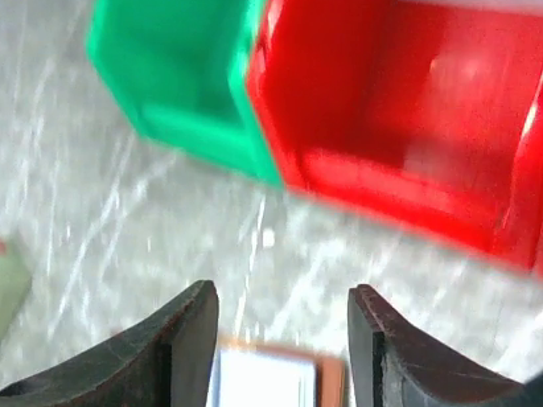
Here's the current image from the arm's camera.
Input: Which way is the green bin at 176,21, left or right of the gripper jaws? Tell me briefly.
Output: left
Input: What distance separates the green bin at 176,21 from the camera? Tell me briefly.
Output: About 307 millimeters.
